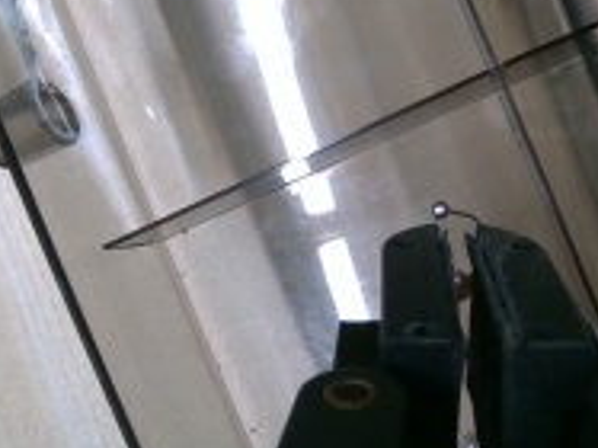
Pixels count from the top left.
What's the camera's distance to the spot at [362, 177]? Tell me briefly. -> About 5.8 inches from the camera.
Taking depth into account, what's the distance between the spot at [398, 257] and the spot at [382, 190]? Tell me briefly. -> Around 2.3 inches, point to point.
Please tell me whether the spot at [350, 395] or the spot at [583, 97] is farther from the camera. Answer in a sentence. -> That's the spot at [583, 97].
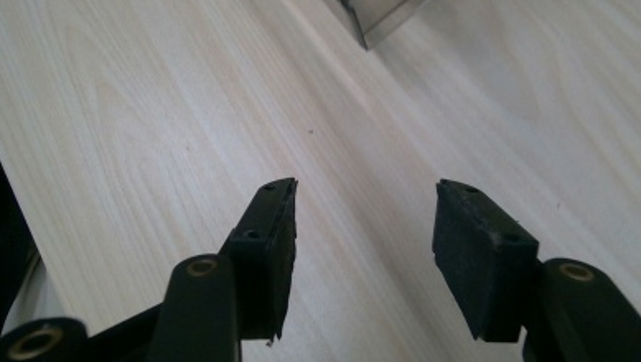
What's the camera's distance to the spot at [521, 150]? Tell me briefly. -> About 6.1 inches from the camera.
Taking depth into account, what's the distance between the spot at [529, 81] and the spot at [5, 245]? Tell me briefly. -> Around 14.2 inches, point to point.
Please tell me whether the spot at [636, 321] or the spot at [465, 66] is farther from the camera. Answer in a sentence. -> That's the spot at [465, 66].
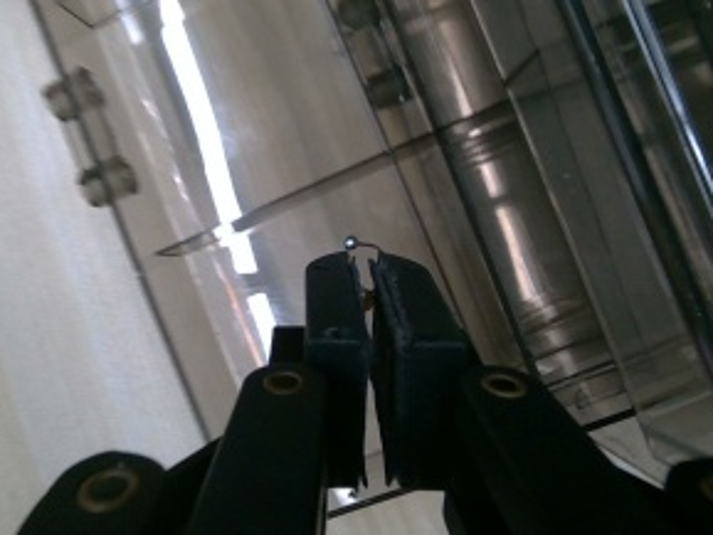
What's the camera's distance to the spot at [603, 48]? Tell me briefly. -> About 3.1 inches from the camera.
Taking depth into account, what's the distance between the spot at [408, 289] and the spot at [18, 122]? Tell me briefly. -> Around 6.4 inches, point to point.
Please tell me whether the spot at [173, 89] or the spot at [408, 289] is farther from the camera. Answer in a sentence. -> That's the spot at [173, 89].
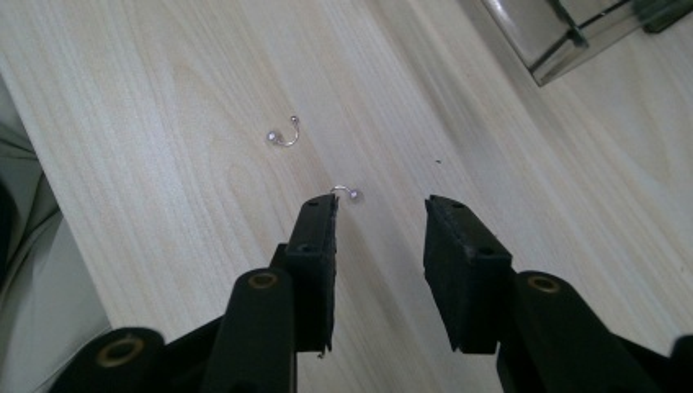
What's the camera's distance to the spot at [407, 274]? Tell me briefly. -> About 5.8 inches from the camera.
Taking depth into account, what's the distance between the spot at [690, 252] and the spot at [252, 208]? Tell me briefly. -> Around 7.4 inches, point to point.
